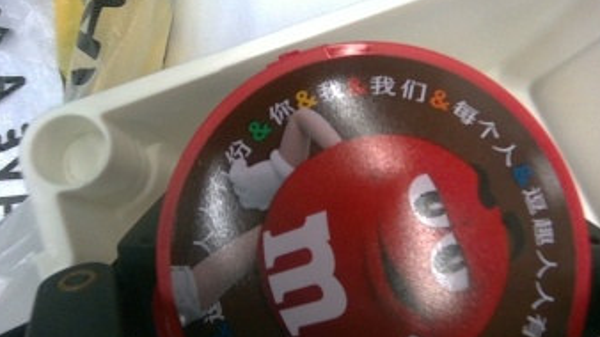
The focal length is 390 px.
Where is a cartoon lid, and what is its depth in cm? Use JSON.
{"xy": [375, 263], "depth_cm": 5.2}
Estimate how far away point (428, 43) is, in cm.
11.9
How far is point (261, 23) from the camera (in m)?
0.178
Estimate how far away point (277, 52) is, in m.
0.091
